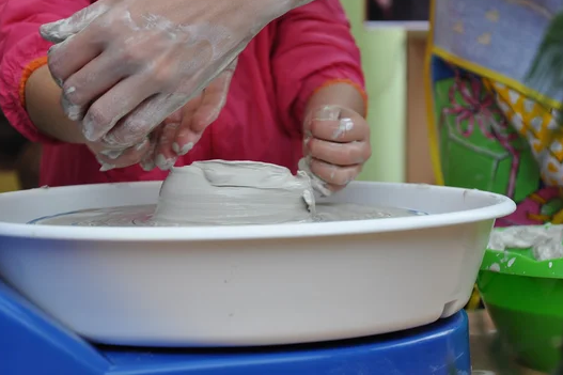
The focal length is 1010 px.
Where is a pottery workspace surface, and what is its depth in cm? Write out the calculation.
Pixel: (228, 199)
Edges: (32, 221), (413, 212)
Size in pixels = √((413 − 32)² + (221 − 212)²) = 381 px
True size ≈ 32.4 cm
Depth = focal length × true size / size in pixels = 1010 × 32.4 / 381 = 85.9 cm
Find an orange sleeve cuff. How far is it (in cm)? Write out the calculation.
Pixel: (349, 83)
Edges: (326, 81), (366, 98)
Size in pixels = √((366 − 326)² + (98 − 81)²) = 43 px
True size ≈ 4.9 cm
Depth = focal length × true size / size in pixels = 1010 × 4.9 / 43 = 115.1 cm
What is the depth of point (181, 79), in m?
0.796
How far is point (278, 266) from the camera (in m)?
0.729
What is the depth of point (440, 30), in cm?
117.7
